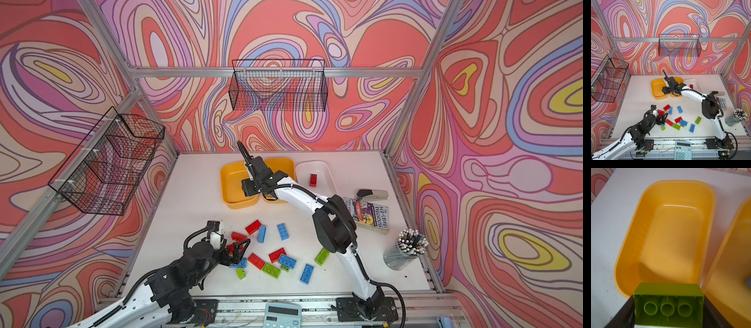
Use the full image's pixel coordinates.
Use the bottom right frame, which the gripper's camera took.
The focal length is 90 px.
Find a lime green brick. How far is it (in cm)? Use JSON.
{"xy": [668, 292], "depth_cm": 8.4}
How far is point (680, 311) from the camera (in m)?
0.084
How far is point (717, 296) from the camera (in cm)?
17.5
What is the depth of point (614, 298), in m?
0.235
